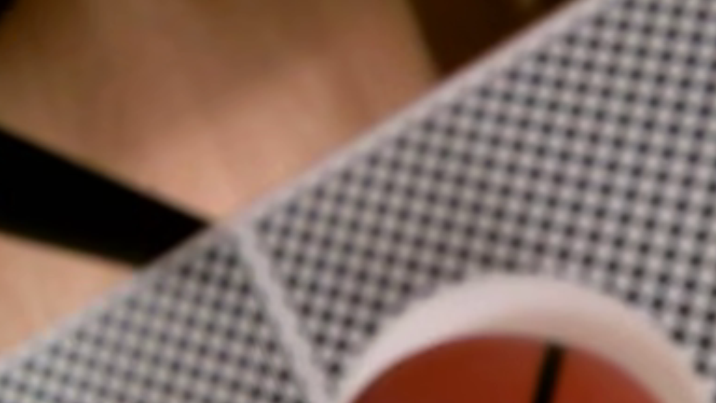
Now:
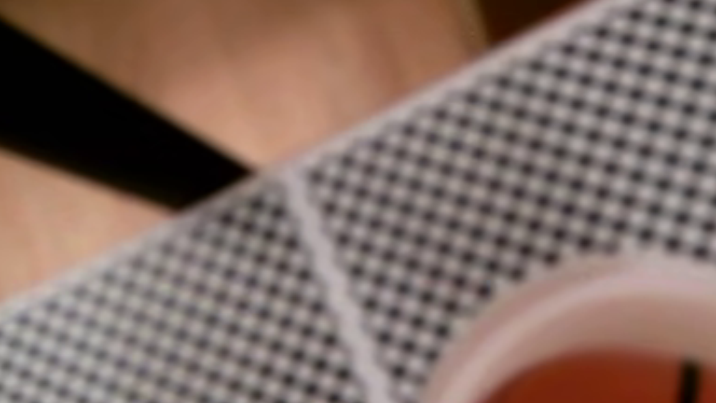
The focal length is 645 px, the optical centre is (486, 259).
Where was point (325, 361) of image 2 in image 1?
[280, 395]
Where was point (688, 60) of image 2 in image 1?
[591, 94]
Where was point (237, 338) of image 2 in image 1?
[199, 381]
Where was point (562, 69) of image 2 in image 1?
[480, 111]
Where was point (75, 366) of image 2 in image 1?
out of view
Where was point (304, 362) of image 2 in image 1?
[262, 398]
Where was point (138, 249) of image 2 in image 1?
[106, 306]
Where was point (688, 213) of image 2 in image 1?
[600, 232]
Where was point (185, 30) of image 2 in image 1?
[162, 92]
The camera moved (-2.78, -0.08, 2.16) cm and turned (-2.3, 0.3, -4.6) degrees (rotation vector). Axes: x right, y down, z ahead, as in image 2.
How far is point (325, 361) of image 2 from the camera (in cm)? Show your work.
In image 1: (280, 395)
Lens distortion: small
With the camera's turn undone = (280, 395) rotated by (2.3, -0.3, 4.6) degrees = (269, 351)
Disparity in x = 269 − 325 = -56 px
Pixels from centre = 269 − 486 = -217 px
Depth = (focal length × move right − pixels from centre × move ahead) ÷ disparity = (645 × (-2.78) − (-217) × 2.16) ÷ (-56) = (-1793.1 − (-468.72)) ÷ (-56) = -1324.38 ÷ (-56) = 23.6 cm
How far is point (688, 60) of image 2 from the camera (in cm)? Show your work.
In image 1: (591, 94)
Lens distortion: small
With the camera's turn undone = (591, 94) rotated by (2.3, -0.3, 4.6) degrees = (603, 75)
Disparity in x = 603 − 688 = -85 px
Pixels from centre = 603 − 486 = 117 px
Depth = (focal length × move right − pixels from centre × move ahead) ÷ disparity = (645 × (-2.78) − 117 × 2.16) ÷ (-85) = (-1793.1 − 252.72) ÷ (-85) = -2045.82 ÷ (-85) = 24.1 cm
